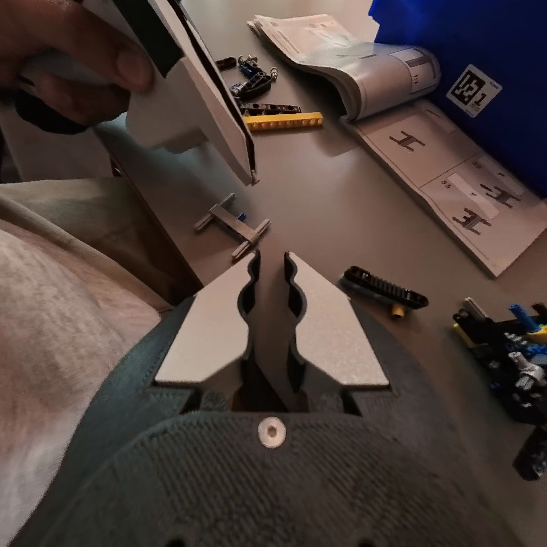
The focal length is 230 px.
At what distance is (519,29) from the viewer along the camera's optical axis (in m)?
0.192

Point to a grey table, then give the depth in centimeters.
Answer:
(340, 189), 19.4 centimeters

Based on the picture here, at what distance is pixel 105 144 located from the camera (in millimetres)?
171

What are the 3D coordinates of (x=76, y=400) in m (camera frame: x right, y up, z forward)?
(-0.070, -0.045, 0.081)

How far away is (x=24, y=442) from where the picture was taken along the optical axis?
6.6cm

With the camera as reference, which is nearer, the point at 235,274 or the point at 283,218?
the point at 235,274

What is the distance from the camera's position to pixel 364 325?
0.269 ft

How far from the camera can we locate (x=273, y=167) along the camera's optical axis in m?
0.191

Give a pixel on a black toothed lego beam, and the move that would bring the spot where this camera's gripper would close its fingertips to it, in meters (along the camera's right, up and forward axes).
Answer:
(385, 288), offset (0.072, -0.024, -0.005)

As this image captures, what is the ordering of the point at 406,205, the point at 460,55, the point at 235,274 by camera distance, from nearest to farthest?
the point at 235,274 < the point at 406,205 < the point at 460,55

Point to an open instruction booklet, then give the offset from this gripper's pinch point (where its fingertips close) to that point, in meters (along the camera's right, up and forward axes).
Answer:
(444,183), offset (0.159, 0.070, 0.062)

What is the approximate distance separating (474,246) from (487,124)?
152 mm

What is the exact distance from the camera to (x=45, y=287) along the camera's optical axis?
0.097 m

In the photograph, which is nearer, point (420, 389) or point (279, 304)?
point (420, 389)

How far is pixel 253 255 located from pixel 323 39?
31.8 centimetres

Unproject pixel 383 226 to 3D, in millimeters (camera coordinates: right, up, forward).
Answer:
(89, 39, 187)

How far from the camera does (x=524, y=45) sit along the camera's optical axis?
0.194 meters

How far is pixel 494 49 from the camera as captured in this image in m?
0.208

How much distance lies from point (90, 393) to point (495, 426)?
8.57 inches

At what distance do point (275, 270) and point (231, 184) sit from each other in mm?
78
